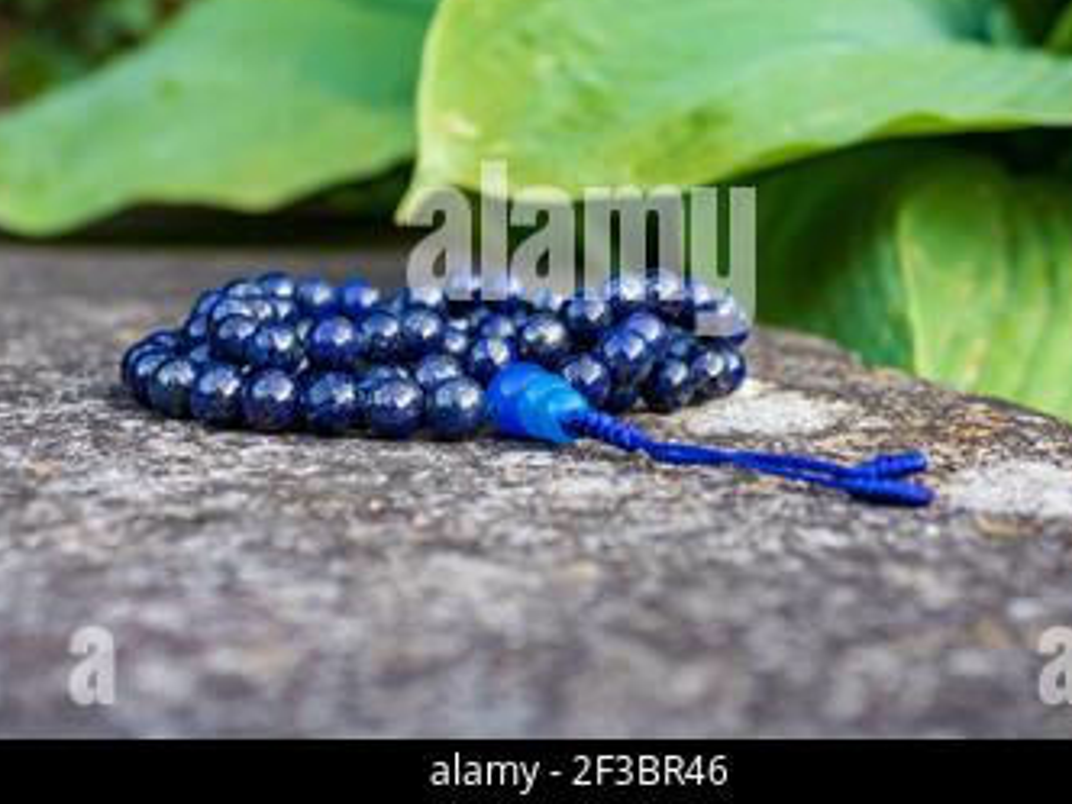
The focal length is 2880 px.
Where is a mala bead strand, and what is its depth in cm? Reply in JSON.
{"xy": [469, 363], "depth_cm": 46.4}
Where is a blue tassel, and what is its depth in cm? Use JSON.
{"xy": [579, 421], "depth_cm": 44.1}
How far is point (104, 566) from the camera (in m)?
0.385
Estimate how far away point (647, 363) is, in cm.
46.6
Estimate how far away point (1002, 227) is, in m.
0.578
